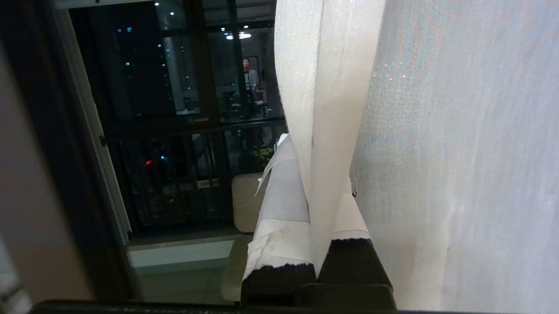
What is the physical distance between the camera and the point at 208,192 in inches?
86.55

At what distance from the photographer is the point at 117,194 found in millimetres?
2057

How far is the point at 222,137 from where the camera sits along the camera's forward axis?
207.4cm

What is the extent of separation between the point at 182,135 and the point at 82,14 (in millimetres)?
971

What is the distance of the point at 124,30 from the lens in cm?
180.8

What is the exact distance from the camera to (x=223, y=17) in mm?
1828

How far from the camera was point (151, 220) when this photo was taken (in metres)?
2.23

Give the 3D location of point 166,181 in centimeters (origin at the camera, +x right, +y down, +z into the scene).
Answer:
(-88.8, 17.1, 214.7)

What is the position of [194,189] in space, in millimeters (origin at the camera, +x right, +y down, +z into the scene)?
(-680, 236, 2184)

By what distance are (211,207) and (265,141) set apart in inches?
27.34

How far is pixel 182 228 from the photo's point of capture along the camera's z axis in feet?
7.44

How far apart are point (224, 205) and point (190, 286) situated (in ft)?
2.11

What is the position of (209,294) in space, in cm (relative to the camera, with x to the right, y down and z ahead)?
(-51.3, 96.5, 199.1)

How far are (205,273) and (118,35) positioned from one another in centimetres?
180.8

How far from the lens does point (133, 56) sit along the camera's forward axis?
6.107ft

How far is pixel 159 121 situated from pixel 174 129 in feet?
0.38

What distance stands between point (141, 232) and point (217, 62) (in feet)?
4.82

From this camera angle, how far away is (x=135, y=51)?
1.85m
